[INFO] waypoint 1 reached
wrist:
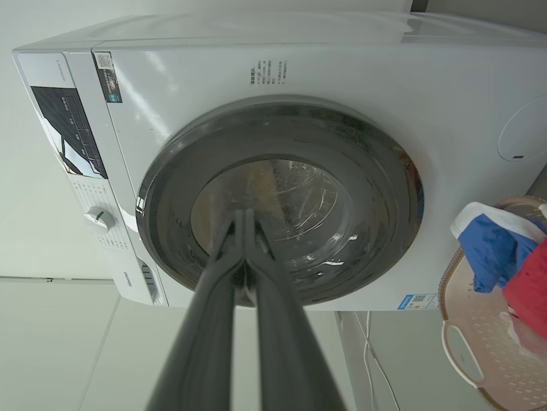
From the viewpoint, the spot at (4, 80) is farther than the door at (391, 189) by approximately 15.0 inches.
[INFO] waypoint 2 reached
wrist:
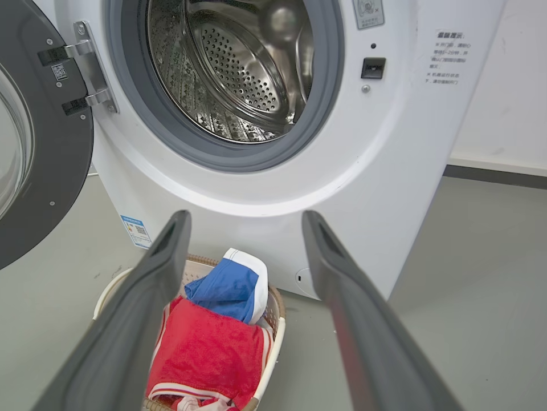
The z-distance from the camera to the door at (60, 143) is 15.8 inches.
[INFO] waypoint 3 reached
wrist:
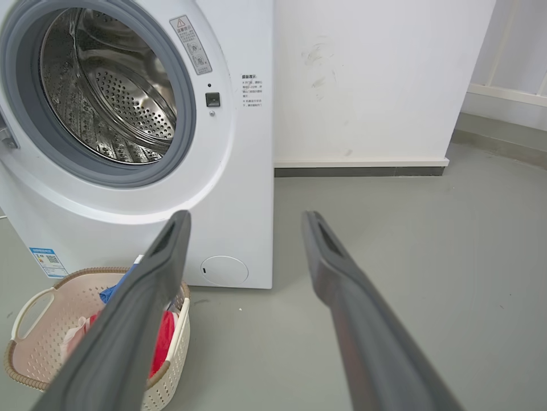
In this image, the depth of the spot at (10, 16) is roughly 14.4 inches.
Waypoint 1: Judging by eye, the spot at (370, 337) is 50.9 inches from the camera.
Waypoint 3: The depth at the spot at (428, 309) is 27.8 inches.
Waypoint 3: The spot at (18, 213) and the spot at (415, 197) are 47.4 inches apart.
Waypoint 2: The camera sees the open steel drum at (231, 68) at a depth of 29.3 inches.
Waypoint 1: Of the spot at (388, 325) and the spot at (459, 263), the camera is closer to the spot at (459, 263).
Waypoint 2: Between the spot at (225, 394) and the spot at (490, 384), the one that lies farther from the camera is the spot at (490, 384).
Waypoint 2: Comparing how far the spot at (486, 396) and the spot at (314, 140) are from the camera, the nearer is the spot at (314, 140).
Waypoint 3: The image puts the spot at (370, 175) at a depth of 47.2 inches.
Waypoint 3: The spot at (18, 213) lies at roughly 22.2 inches from the camera.
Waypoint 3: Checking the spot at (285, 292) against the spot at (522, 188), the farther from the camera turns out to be the spot at (522, 188).
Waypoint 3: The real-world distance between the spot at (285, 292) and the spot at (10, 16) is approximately 30.0 inches.
